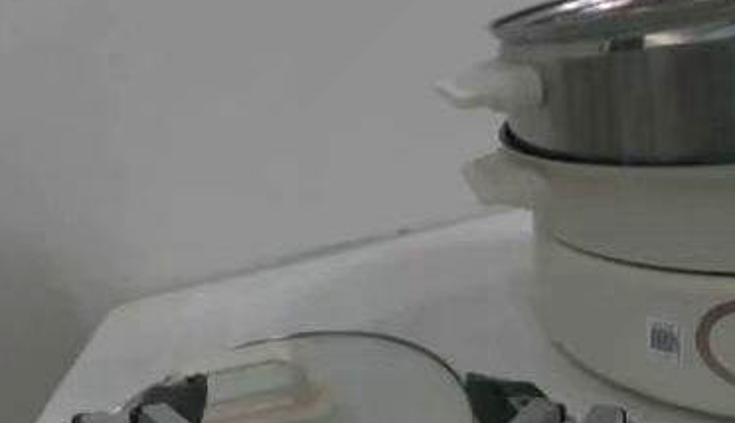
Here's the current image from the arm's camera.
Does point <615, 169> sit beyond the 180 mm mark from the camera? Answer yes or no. Yes.
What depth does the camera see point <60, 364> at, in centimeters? Around 76 cm.
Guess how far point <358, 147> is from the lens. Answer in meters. Around 0.72 m.
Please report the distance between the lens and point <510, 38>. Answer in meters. Around 0.39 m.
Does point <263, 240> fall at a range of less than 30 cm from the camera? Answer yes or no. No.
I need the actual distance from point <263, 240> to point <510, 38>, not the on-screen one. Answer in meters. Around 0.43 m.
